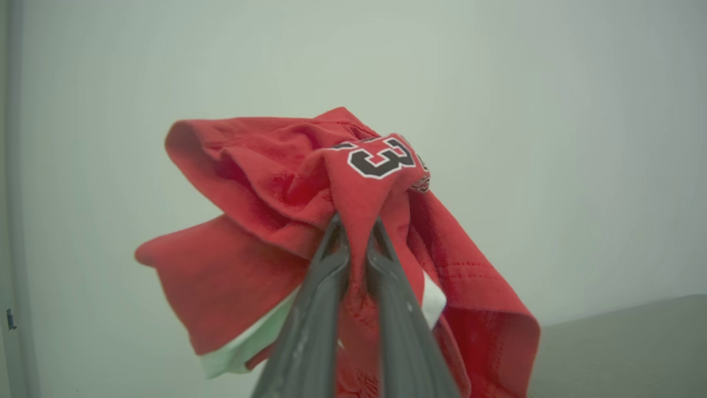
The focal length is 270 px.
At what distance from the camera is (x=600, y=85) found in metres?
0.65

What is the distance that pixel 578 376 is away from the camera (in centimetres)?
49.7

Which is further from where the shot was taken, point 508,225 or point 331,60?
point 508,225

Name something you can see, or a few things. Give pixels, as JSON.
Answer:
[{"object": "clothing", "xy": [265, 188]}]

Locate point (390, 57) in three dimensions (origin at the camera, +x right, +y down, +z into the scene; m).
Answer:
(0.080, -0.342, 0.585)

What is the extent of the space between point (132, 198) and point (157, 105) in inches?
7.11

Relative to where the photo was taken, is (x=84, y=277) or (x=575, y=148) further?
(x=575, y=148)

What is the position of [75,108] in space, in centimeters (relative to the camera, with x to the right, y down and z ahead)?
(-50.6, -18.7, 45.0)

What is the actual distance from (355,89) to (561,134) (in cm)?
51.8

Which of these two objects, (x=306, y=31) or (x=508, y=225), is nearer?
(x=306, y=31)

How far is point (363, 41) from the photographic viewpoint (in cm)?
56.9

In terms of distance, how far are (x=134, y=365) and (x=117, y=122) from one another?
0.47 m

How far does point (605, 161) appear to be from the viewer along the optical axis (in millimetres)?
669

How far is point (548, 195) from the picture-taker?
0.68 m

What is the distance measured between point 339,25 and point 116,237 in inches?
24.09

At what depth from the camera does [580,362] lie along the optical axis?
1.755ft

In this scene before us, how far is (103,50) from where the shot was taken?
17.99 inches

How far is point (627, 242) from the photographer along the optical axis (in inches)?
28.50
